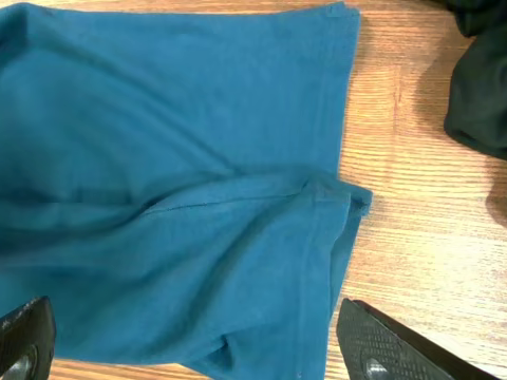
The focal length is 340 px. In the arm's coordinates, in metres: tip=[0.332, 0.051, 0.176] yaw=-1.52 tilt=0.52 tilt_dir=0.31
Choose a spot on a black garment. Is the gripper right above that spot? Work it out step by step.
Black garment: at (494, 122)
Spot straight below the gripper: (235, 253)
Offset right in the image ≈ 0.175 m
Offset up in the image ≈ 0.092 m
Image right, in the arm's axes = (cos(yaw), sin(yaw)) = (cos(-1.52), sin(-1.52)) = (0.051, -0.999)
Image up, in the arm's axes = (-sin(yaw), cos(yaw)) = (0.999, 0.051)
Move = offset right · image right + offset up · image up = 0.175 · (0.051, -0.999) + 0.092 · (0.999, 0.051) = (0.101, -0.170) m
Goal = tip + move = (0.332, 0.051) + (0.101, -0.170) = (0.433, -0.119) m
Distance to move = √(0.101² + (-0.170)²) = 0.198 m
Lined up (within 0.02 m)? 0.198 ≥ 0.02, so no
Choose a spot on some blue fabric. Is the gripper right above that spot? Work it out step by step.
Blue fabric: at (105, 146)
Spot straight below the gripper: (235, 253)
Offset right in the image ≈ -0.115 m
Offset up in the image ≈ 0.088 m
Image right, in the arm's axes = (cos(yaw), sin(yaw)) = (cos(-1.52), sin(-1.52)) = (0.051, -0.999)
Image up, in the arm's axes = (-sin(yaw), cos(yaw)) = (0.999, 0.051)
Move = offset right · image right + offset up · image up = -0.115 · (0.051, -0.999) + 0.088 · (0.999, 0.051) = (0.082, 0.119) m
Goal = tip + move = (0.332, 0.051) + (0.082, 0.119) = (0.414, 0.170) m
Distance to move = √(0.082² + 0.119²) = 0.145 m
Lined up (within 0.02 m)? 0.145 ≥ 0.02, so no
